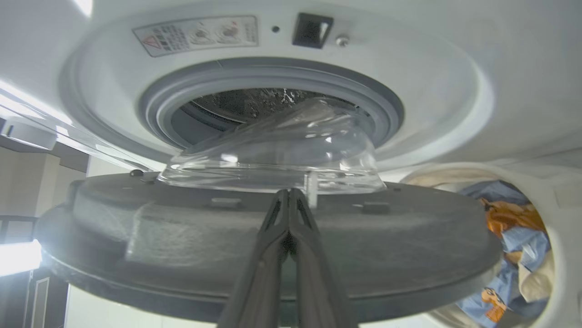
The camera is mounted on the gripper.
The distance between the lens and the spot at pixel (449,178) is 31 centimeters.
